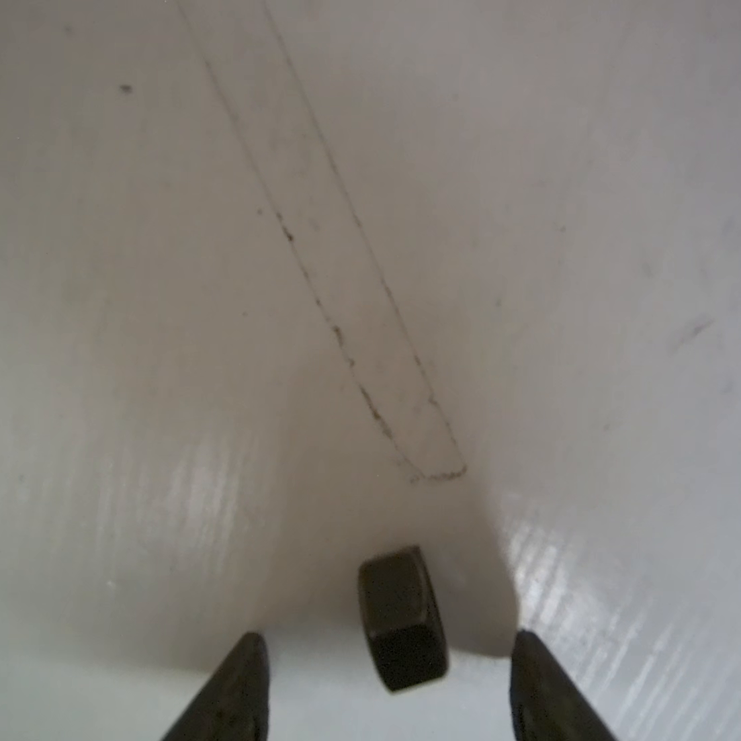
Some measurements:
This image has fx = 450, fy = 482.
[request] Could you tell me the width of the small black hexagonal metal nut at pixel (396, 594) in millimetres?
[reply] 13 millimetres
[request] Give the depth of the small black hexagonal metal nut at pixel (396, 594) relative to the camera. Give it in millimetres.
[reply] 80 millimetres
